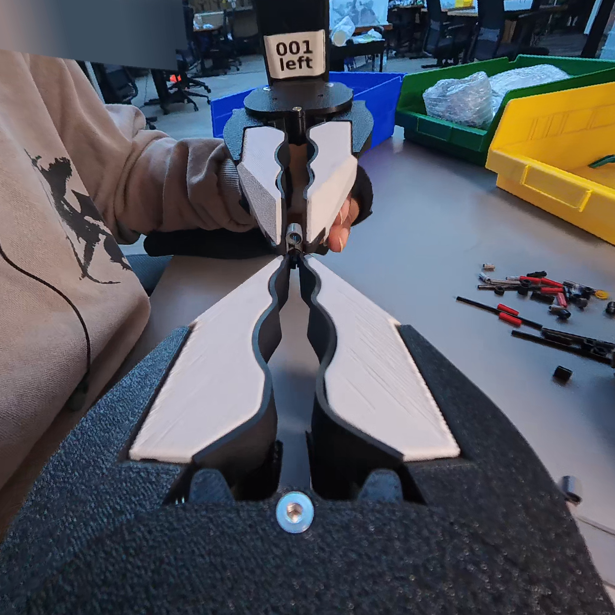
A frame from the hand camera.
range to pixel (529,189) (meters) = 0.400
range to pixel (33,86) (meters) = 0.241
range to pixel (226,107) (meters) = 0.542
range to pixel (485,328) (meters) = 0.272
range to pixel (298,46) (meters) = 0.213
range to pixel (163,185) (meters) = 0.343
